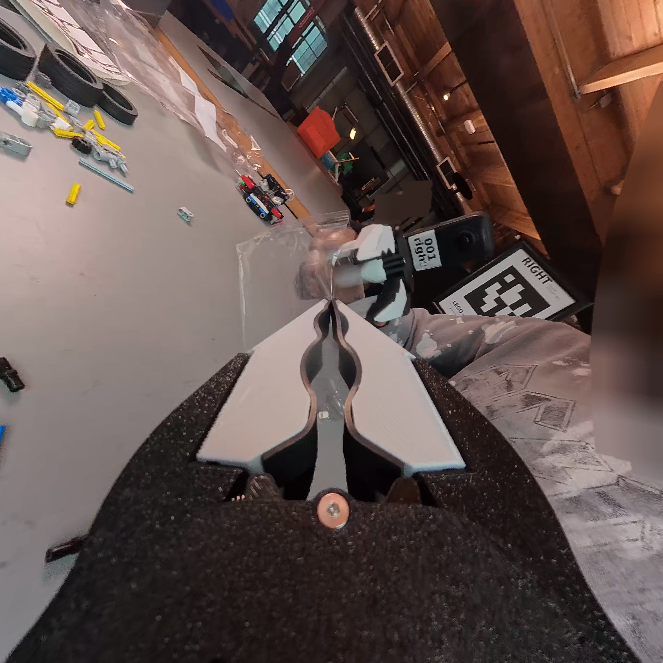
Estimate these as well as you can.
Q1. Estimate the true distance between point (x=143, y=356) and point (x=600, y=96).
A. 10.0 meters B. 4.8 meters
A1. B

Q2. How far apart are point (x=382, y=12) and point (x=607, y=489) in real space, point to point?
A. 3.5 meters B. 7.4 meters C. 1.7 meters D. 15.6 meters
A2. B

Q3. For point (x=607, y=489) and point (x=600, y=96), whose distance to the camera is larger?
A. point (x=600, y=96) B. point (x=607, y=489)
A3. A

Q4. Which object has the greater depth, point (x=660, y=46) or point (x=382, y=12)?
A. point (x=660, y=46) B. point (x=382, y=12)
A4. B

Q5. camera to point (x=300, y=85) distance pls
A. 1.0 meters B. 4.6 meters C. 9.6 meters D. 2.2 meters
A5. B

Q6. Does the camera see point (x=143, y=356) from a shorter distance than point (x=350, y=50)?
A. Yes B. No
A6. A

